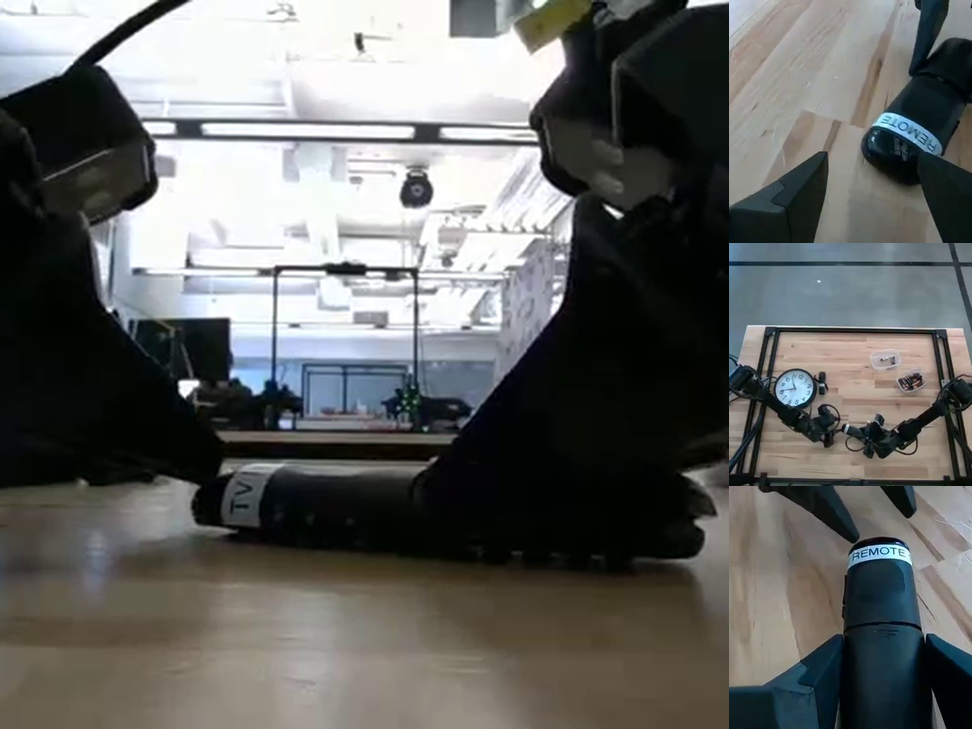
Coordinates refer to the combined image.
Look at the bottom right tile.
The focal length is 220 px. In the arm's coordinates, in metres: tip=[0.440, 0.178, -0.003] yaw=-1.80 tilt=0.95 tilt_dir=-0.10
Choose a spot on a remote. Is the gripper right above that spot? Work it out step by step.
Remote: at (879, 607)
Spot straight below the gripper: (890, 645)
Gap right in the picture ≈ -0.004 m
Gap up in the picture ≈ 0.012 m
Picture right, in the arm's axes = (cos(yaw), sin(yaw)) = (cos(-1.80), sin(-1.80)) = (-0.227, -0.974)
Picture up, in the arm's axes = (-sin(yaw), cos(yaw)) = (0.974, -0.227)
Move = gap right × picture right + gap up × picture up = -0.004 × (-0.227, -0.974) + 0.012 × (0.974, -0.227) = (0.013, 0.001) m
Goal = tip + move = (0.440, 0.178) + (0.013, 0.001) = (0.453, 0.179) m
Distance to move = √(0.013² + 0.001²) = 0.013 m
Lined up (within 0.02 m)? 0.013 < 0.02, so yes
